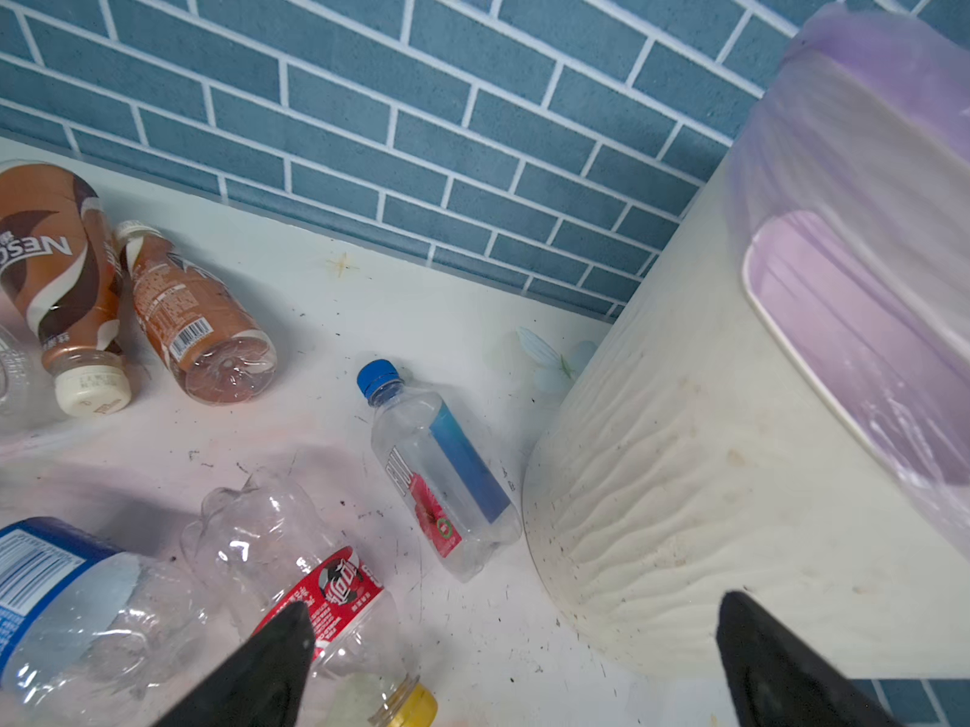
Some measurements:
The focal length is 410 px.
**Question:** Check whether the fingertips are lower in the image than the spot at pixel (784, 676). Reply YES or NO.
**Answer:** NO

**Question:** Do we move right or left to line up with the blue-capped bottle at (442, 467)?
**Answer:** left

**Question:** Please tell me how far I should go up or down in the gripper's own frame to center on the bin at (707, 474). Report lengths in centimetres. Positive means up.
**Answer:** -3.5

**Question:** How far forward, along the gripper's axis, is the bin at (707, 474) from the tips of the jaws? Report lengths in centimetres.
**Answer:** 9.3

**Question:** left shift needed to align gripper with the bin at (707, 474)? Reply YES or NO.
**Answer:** NO

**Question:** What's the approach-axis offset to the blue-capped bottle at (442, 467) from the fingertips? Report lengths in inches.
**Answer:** 6.4

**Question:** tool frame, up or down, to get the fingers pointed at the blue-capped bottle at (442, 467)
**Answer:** down

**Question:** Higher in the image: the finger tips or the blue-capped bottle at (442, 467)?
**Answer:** the blue-capped bottle at (442, 467)

